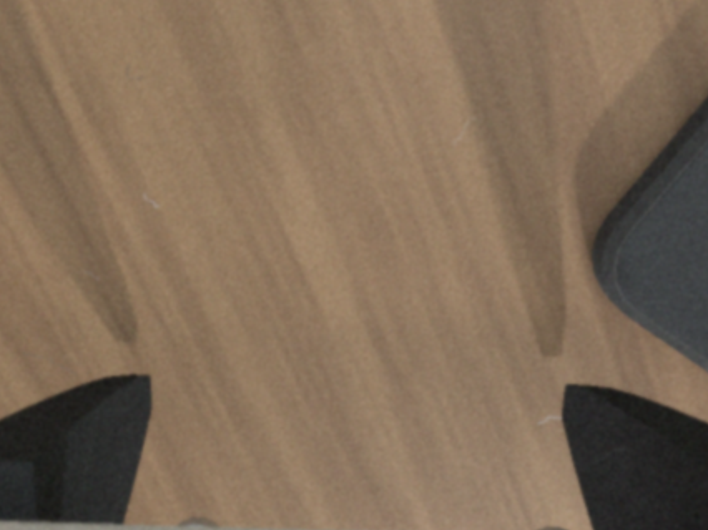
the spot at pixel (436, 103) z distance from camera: 5.0 inches
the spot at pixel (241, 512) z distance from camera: 6.0 inches
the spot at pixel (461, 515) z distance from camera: 6.1 inches
